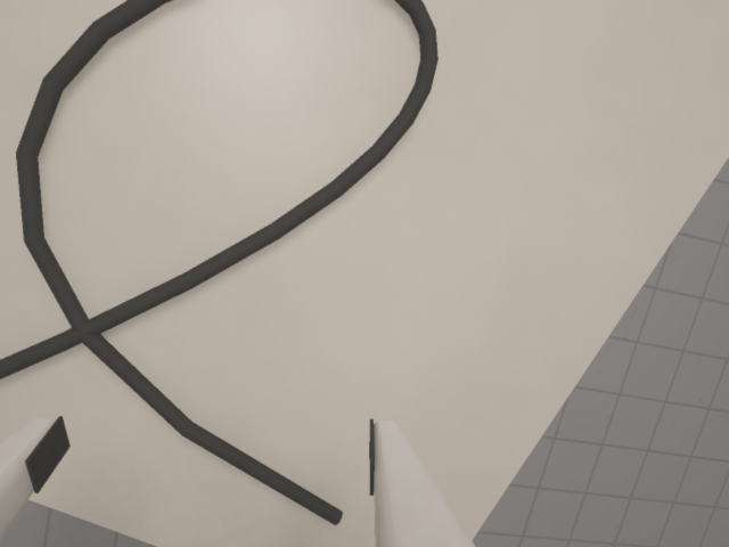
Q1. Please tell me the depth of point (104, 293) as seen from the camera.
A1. 184 mm

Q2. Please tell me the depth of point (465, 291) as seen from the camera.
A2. 210 mm

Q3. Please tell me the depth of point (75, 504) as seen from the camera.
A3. 199 mm

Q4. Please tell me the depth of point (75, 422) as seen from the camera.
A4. 192 mm

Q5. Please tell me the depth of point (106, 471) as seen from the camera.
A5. 198 mm

